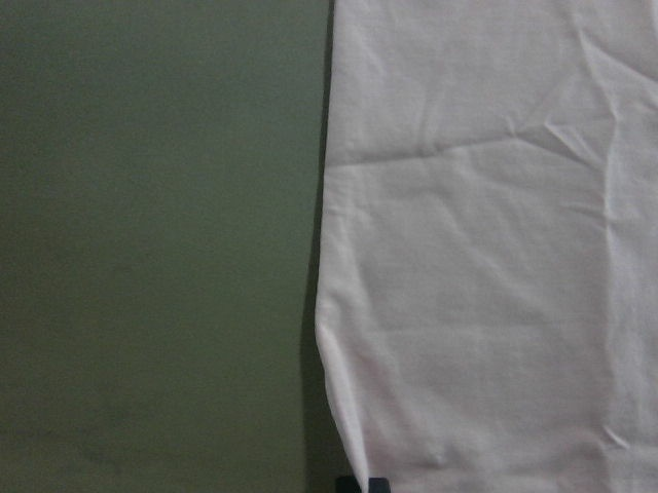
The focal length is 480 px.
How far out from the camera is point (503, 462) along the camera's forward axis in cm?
16.4

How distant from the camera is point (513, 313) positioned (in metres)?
0.169

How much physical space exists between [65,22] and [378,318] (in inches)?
5.94

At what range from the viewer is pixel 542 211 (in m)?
0.172

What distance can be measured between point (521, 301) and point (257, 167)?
104 millimetres

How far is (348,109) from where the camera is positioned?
0.559 ft

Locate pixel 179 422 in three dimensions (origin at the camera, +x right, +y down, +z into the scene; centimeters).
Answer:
(-5.0, 5.8, 15.9)

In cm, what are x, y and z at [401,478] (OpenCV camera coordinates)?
(2.4, 7.8, 16.2)

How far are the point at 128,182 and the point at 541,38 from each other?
0.158 meters

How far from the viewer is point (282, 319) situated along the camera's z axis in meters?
0.164

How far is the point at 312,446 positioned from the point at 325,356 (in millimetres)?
30

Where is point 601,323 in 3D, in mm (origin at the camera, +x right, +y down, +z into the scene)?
(97, 26, 170)

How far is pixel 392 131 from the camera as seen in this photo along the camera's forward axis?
17.1 centimetres

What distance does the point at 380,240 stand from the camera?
0.550 ft

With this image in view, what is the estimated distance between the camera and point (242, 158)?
6.58 inches

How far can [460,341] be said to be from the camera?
16.7 cm

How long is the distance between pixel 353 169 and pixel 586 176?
0.085m

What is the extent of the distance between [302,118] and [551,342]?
0.118m
